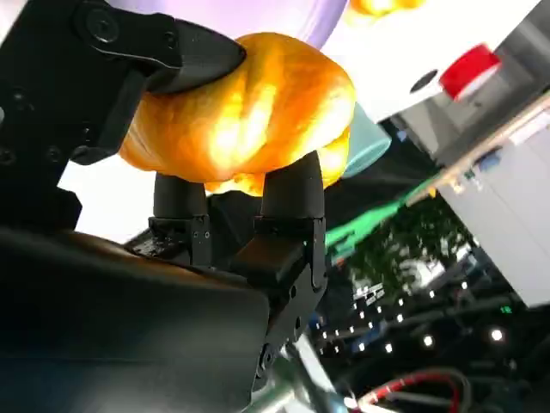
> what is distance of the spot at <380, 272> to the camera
Around 4.386 metres
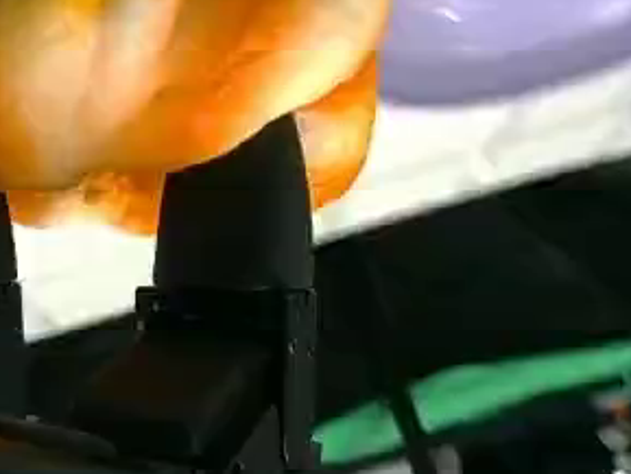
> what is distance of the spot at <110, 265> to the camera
Around 0.426 metres
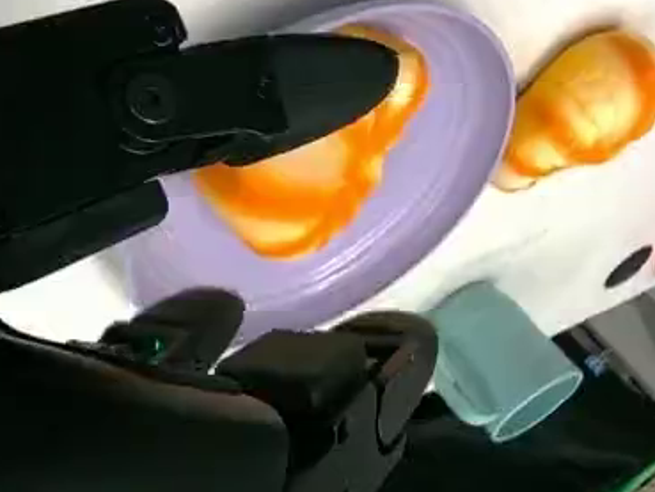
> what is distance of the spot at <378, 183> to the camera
Around 0.356 metres
